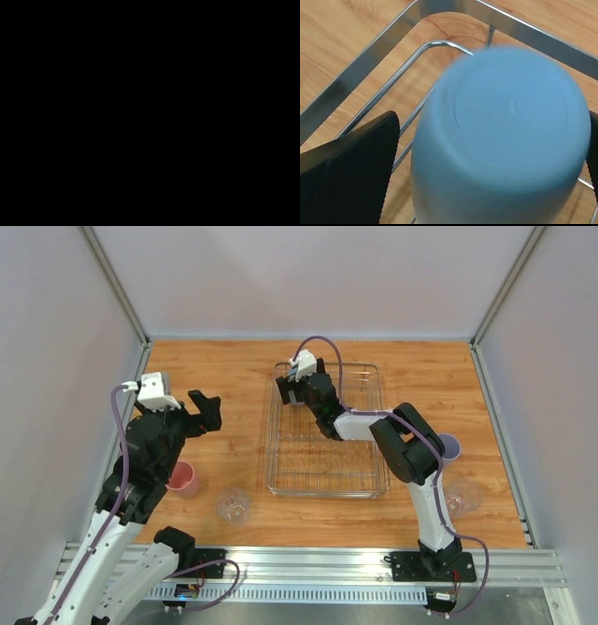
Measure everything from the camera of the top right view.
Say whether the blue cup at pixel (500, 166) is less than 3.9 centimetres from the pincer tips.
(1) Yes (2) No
(2)
